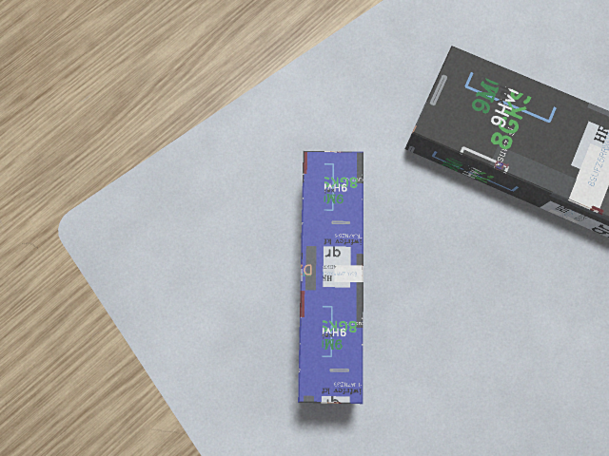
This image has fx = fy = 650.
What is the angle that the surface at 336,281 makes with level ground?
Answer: Approx. 0°.
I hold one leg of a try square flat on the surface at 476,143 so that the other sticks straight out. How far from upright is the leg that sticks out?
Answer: Approx. 0°.
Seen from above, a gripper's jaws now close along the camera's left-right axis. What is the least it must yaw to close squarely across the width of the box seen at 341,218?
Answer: Approx. 4°.
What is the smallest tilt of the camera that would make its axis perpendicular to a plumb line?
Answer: Approx. 79°.
